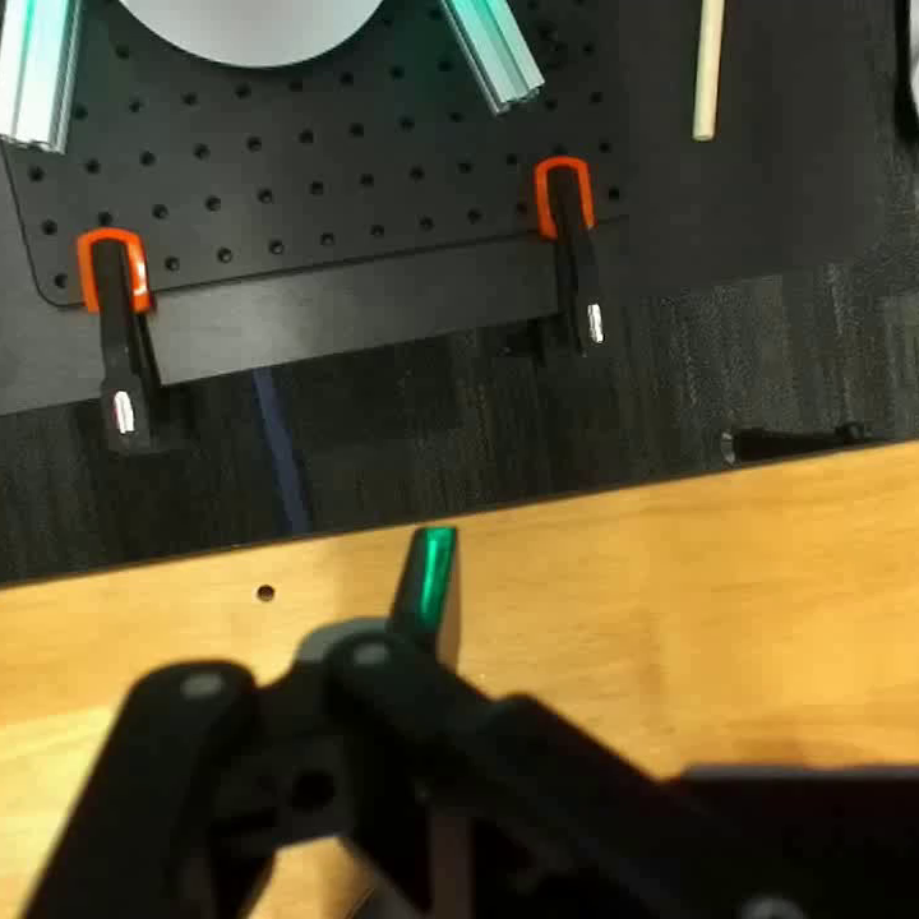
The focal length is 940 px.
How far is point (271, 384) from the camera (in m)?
1.383
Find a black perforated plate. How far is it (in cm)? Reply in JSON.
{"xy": [329, 161], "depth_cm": 47.6}
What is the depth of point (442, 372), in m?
1.428
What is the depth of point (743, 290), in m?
1.511
